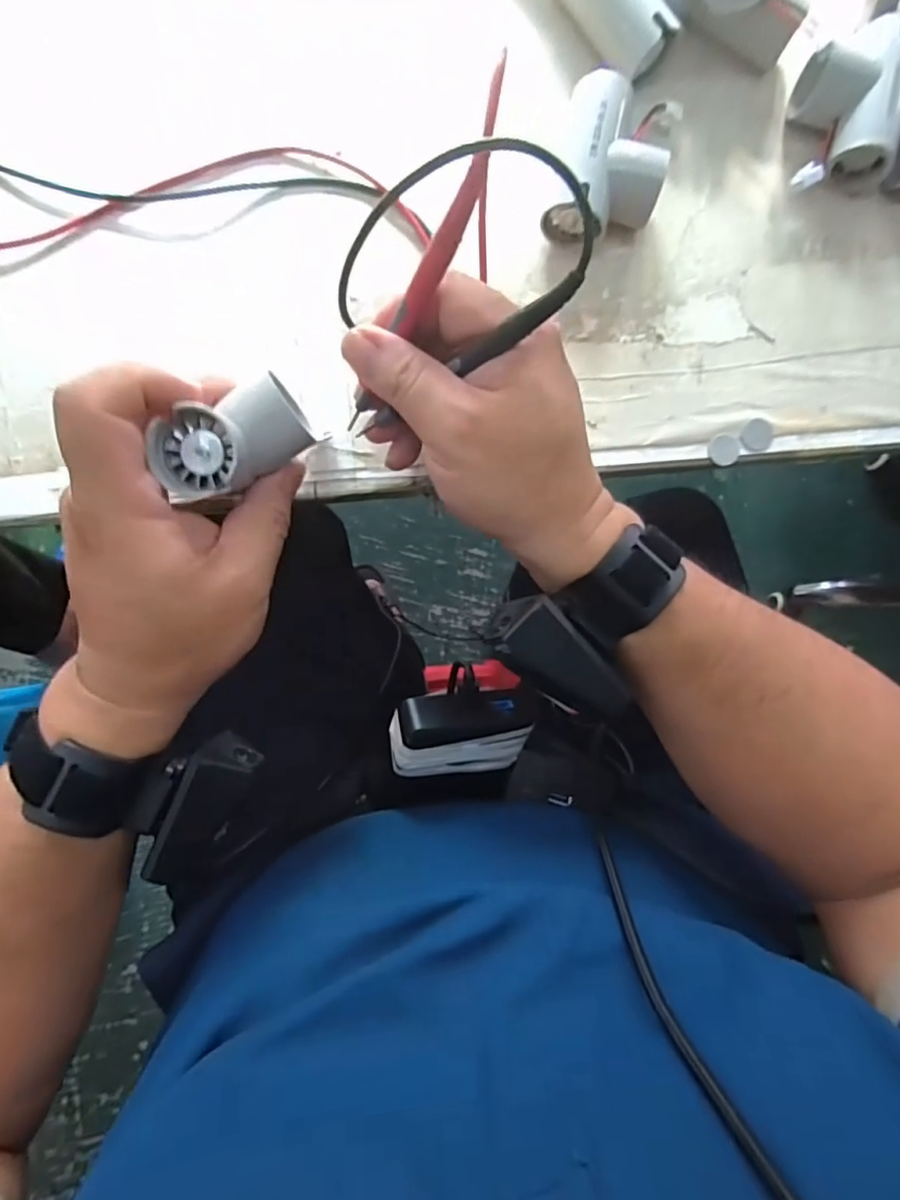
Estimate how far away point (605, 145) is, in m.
0.291
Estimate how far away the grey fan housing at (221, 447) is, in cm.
23.3
